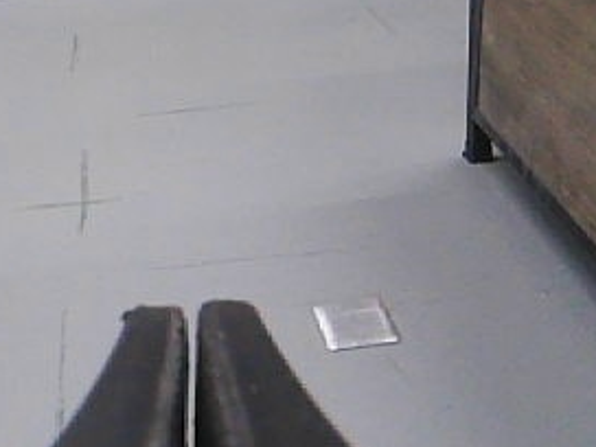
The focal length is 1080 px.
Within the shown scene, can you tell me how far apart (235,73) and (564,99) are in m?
1.161

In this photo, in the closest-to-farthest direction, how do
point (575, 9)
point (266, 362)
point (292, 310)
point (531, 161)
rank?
point (266, 362) < point (575, 9) < point (292, 310) < point (531, 161)

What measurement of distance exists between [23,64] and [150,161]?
0.766 metres

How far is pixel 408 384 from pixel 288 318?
0.247m

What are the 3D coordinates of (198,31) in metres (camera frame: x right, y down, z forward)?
(-0.283, -0.547, 3.056)

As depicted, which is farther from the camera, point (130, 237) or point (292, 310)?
point (130, 237)

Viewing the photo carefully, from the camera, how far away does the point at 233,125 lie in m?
2.488

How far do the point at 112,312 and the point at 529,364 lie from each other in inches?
26.54

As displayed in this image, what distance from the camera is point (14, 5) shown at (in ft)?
11.075

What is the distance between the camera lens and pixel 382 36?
2.944 meters

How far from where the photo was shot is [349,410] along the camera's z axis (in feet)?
5.314

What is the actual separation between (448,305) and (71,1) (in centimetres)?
201.3

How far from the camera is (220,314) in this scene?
11.2cm

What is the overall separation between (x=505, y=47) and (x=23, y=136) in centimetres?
114.2

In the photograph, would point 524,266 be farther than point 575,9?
Yes

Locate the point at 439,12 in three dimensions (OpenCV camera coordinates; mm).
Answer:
(398, -600, 3093)

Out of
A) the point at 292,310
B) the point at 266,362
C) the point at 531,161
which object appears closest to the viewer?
the point at 266,362

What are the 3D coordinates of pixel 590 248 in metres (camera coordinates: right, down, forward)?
(0.451, 0.036, 1.773)

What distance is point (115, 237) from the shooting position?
206.8 centimetres

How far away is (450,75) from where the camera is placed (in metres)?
2.681

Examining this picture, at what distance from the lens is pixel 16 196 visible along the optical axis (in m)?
2.235

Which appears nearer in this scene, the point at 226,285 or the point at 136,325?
the point at 136,325

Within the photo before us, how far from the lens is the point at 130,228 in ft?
6.887
